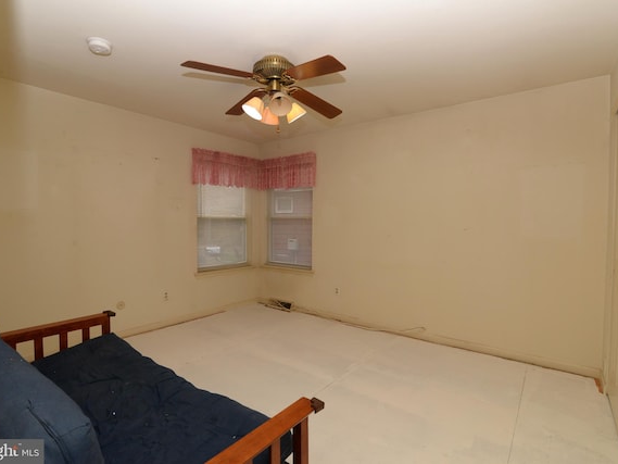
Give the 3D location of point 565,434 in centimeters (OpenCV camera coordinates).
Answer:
(154, 121, 198)

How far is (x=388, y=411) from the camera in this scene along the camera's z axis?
2.23m

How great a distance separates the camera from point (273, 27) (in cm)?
205

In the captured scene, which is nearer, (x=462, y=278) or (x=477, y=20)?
(x=477, y=20)

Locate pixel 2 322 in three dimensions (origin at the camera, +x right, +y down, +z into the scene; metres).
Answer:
(-2.59, 0.76, 2.90)

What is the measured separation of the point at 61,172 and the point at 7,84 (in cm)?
78

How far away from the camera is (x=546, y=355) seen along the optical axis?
2857 millimetres

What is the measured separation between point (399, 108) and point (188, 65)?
220cm

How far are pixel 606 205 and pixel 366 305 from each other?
2.41 meters

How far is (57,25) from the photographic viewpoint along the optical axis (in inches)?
81.7

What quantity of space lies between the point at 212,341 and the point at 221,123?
2.46 m

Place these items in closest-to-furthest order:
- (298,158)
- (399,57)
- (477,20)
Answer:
(477,20), (399,57), (298,158)

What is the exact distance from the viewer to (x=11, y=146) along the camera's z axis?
291 centimetres

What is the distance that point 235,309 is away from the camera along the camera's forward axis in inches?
185

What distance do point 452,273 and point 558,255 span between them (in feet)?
2.93

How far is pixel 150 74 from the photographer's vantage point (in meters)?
2.71

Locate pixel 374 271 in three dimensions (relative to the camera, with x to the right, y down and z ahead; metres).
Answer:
(0.76, 0.46, 3.91)

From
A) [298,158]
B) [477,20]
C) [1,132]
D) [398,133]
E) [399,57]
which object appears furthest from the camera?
[298,158]

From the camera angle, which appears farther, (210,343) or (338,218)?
(338,218)

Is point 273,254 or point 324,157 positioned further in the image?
point 273,254

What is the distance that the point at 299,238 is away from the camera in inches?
187

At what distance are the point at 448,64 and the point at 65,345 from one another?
327 centimetres

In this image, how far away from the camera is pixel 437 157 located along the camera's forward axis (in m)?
3.42
